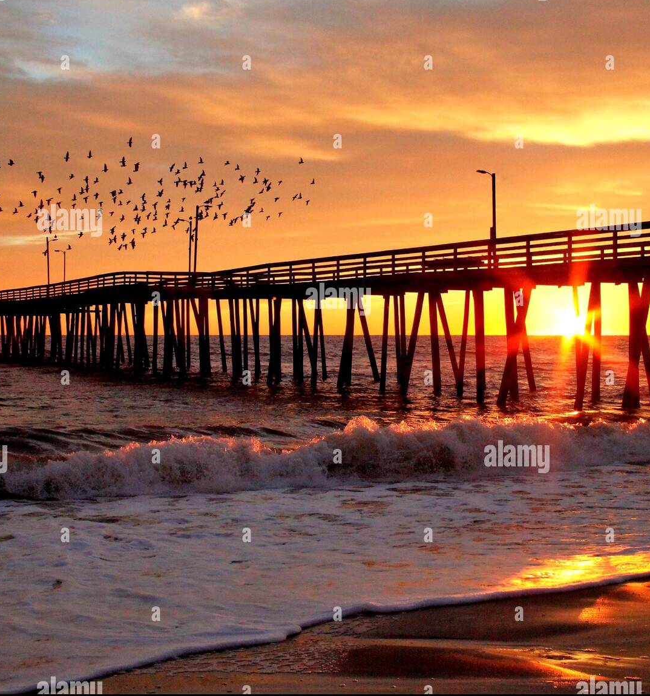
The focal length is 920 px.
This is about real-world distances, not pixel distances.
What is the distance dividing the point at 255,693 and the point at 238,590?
247cm

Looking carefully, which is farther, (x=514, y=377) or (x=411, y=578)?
(x=514, y=377)

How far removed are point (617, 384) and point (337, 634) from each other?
4219cm

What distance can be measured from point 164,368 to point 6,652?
1560 inches

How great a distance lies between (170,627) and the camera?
6.40 meters

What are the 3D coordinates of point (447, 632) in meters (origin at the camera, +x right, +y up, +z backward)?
(0.83, -1.92, -6.23)

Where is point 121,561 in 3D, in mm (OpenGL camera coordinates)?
(-1890, -1977, -8582)

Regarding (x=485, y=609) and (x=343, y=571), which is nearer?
(x=485, y=609)

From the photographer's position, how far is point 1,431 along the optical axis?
18.5m

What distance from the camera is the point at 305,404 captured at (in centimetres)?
3078

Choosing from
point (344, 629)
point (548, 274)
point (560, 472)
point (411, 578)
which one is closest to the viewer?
point (344, 629)

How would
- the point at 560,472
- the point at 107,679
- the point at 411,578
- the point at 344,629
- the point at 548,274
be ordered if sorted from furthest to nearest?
the point at 548,274 > the point at 560,472 > the point at 411,578 > the point at 344,629 > the point at 107,679

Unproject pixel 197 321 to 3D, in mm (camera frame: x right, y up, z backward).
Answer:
(-6072, 1243, -43764)

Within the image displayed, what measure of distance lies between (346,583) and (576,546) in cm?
274

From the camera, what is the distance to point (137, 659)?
5.67 metres

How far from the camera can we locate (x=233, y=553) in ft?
29.3

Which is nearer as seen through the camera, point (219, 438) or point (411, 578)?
point (411, 578)

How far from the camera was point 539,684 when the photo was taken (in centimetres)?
507

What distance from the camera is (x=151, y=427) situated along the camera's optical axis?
21.0 m

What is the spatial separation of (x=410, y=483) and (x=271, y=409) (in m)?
14.6

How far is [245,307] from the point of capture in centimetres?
4228

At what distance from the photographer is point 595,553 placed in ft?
28.7

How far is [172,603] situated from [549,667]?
3.00 m
